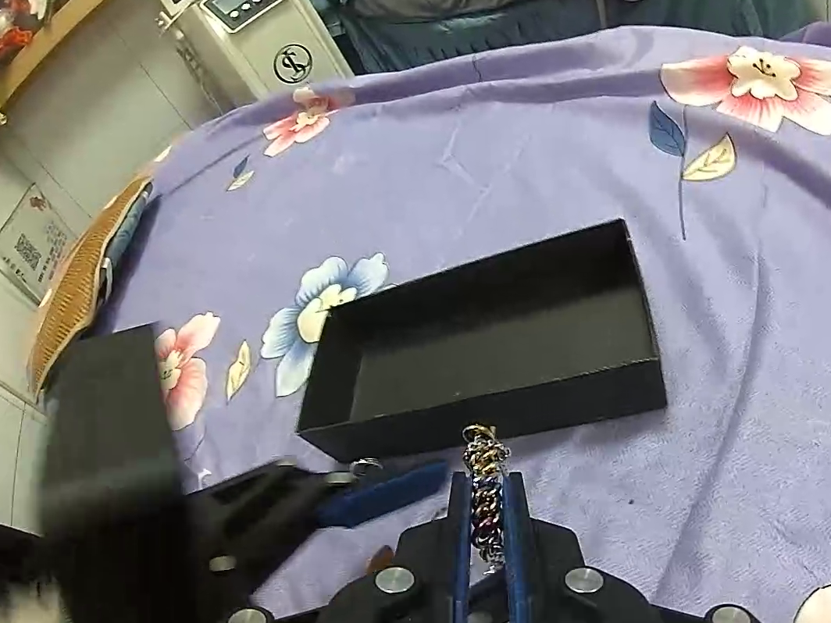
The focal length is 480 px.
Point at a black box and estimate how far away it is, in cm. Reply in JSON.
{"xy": [533, 339], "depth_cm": 27.3}
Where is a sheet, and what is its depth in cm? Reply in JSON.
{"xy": [816, 479], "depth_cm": 16.2}
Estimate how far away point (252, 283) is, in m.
0.442
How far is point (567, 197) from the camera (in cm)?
32.9
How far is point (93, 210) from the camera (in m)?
1.441
